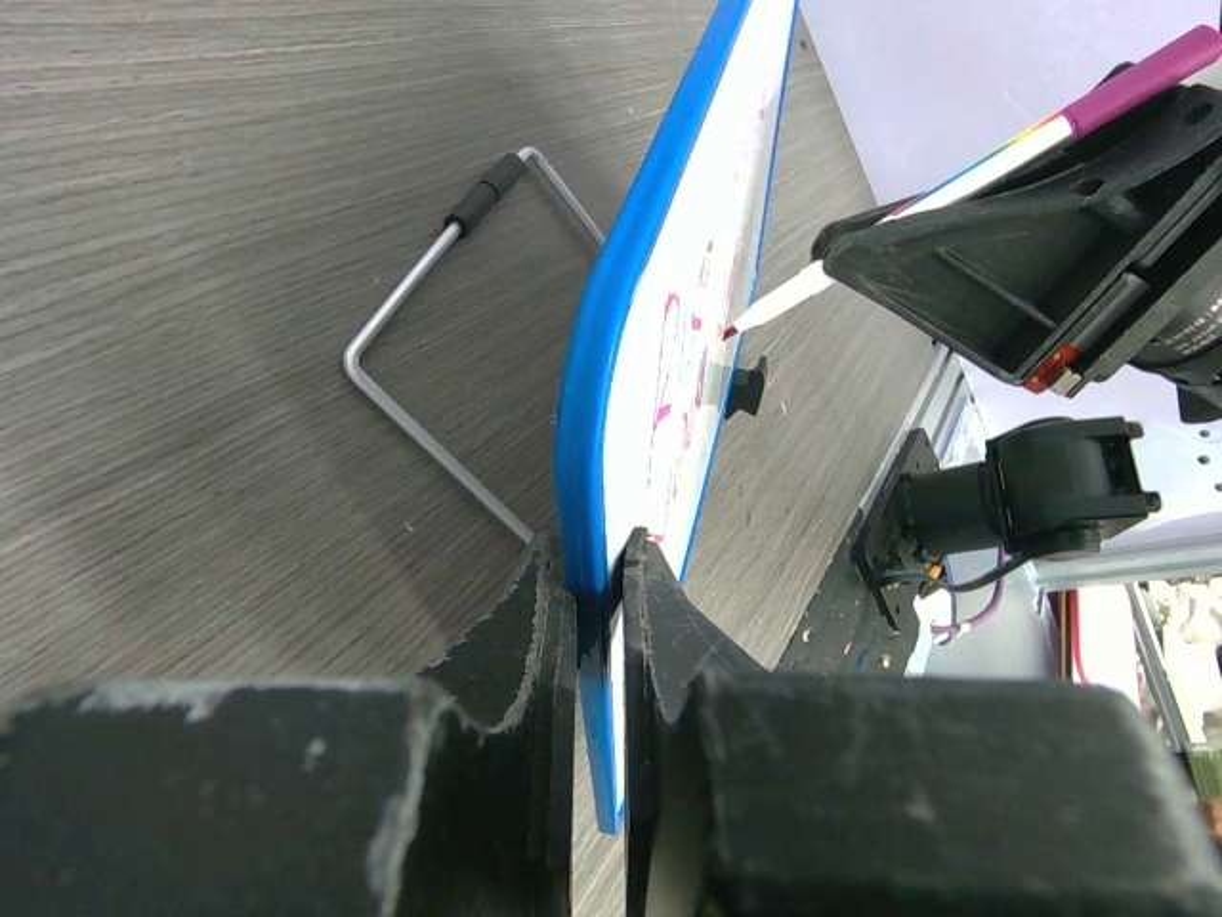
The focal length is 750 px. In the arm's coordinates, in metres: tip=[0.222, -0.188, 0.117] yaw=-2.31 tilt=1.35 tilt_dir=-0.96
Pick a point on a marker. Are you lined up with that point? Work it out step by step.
Marker: pixel (1180, 58)
Spot straight below the gripper: (338, 620)
Gap right in the picture ~ 0.136 m
Gap up in the picture ~ 0.159 m
Picture right, in the arm's axes = (cos(yaw), sin(yaw)) = (cos(-2.31), sin(-2.31)) = (-0.674, -0.739)
Picture up, in the arm's axes = (-sin(yaw), cos(yaw)) = (0.739, -0.674)
Move = gap right * picture right + gap up * picture up = 0.136 * (-0.674, -0.739) + 0.159 * (0.739, -0.674) = (0.026, -0.208) m
Goal = tip + move = (0.222, -0.188) + (0.026, -0.208) = (0.248, -0.396) m
Distance to move = sqrt(0.026**2 + (-0.208)**2) = 0.210 m
Lined up (within 0.02 m)? 0.210 >= 0.02, so no
